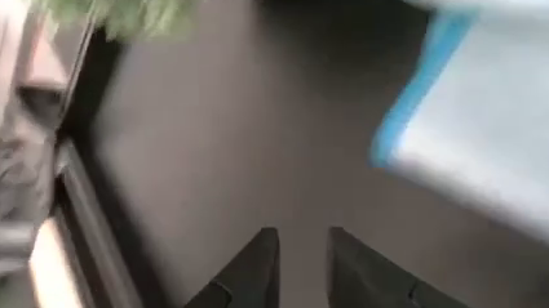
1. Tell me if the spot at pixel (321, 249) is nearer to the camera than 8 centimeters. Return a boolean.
false
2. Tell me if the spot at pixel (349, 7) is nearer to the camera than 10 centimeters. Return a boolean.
false
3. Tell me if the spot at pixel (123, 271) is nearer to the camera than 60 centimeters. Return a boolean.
true
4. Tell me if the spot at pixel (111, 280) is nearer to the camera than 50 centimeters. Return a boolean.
true
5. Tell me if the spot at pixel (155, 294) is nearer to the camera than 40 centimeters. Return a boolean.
true
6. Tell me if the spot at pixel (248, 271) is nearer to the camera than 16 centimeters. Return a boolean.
true
